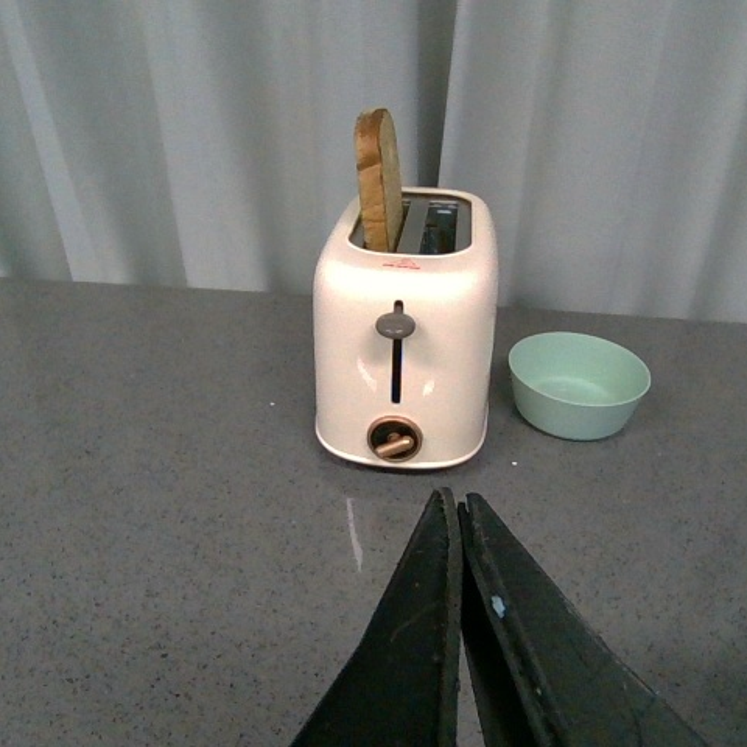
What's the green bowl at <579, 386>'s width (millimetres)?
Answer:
114 mm.
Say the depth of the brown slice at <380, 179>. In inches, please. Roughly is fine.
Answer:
17 in.
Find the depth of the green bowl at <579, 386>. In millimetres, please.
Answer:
586 mm.
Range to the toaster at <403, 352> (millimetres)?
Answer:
404 mm.
